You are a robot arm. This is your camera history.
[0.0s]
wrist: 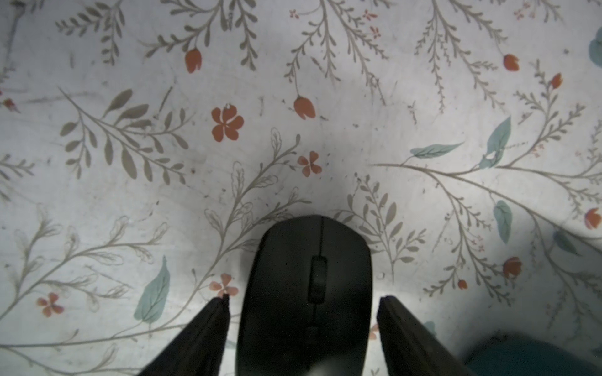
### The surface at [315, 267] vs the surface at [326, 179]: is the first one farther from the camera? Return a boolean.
False

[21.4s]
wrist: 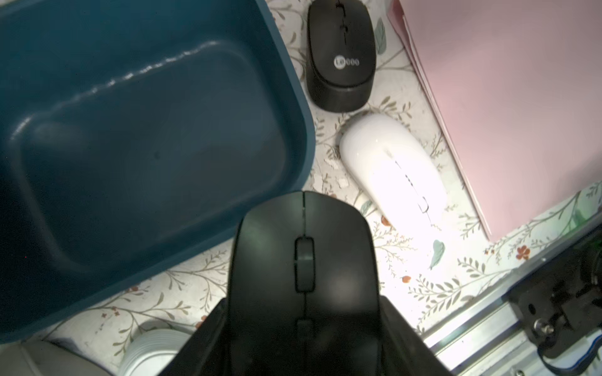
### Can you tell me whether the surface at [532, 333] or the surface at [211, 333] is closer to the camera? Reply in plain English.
That would be the surface at [211, 333].

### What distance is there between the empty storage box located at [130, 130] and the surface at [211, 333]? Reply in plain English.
It comes to 0.187 metres.

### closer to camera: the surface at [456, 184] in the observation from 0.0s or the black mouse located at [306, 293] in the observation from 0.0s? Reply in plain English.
The black mouse located at [306, 293] in the observation from 0.0s, it seems.

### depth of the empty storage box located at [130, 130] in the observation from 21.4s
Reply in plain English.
It's about 0.182 metres away.

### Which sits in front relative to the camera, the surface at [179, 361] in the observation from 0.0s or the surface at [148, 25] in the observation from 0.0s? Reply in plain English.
I'd say the surface at [179, 361] in the observation from 0.0s.

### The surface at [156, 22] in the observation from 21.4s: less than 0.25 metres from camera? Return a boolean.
True

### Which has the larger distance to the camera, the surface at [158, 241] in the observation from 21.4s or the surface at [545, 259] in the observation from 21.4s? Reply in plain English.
The surface at [545, 259] in the observation from 21.4s is further.

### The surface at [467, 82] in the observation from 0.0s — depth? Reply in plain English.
Depth: 0.110 metres.

